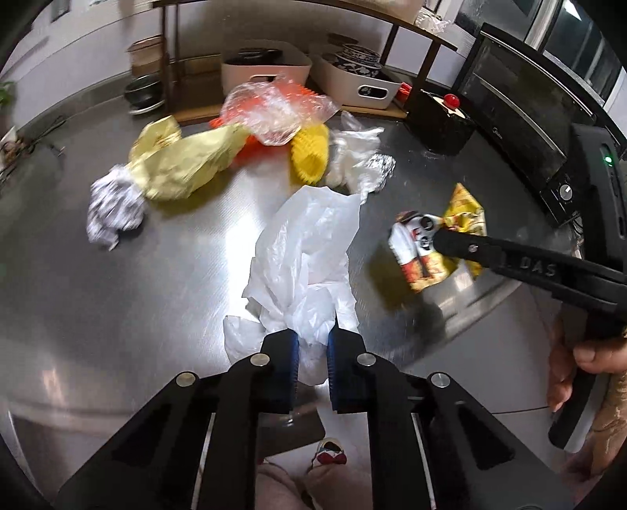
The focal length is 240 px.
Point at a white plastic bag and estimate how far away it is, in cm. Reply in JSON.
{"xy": [310, 251], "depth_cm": 12.9}
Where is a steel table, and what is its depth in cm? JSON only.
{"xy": [118, 298], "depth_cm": 14.6}
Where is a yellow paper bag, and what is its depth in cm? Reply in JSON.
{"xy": [184, 165], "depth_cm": 16.0}
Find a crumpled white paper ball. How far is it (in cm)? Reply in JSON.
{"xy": [114, 208], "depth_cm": 14.7}
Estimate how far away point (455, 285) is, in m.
0.221
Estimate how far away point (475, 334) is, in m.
0.196
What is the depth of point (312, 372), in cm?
10.7
